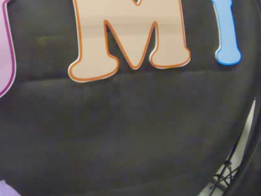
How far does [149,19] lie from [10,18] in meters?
0.305

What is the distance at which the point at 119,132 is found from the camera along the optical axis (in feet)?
1.629

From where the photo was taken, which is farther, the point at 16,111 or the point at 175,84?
the point at 175,84

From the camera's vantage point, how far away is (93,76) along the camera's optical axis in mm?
428

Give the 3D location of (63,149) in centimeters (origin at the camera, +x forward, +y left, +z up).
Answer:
(43.5, 15.1, -13.5)

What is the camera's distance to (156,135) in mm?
554

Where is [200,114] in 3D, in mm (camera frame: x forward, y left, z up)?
(618, -226, -46)

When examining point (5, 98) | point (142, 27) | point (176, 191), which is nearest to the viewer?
point (5, 98)

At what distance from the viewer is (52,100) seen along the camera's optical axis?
404 mm

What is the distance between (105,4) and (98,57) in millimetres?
130

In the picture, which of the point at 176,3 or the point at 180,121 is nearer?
the point at 176,3

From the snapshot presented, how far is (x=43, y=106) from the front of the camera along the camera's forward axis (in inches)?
15.65

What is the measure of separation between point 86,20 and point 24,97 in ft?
0.733

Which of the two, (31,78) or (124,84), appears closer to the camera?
(31,78)

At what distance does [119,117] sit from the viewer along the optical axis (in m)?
0.487

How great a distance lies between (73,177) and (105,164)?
0.290ft

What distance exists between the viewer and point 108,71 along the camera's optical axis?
0.442 metres

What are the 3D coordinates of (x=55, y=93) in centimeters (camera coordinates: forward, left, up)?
(40.4, 15.4, 1.1)

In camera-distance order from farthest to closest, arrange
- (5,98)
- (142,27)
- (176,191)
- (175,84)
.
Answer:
(176,191) > (175,84) > (142,27) > (5,98)

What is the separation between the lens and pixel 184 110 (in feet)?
1.913

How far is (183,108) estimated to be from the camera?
579 millimetres

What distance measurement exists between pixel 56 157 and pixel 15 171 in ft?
0.351

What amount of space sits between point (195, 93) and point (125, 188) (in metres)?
0.367
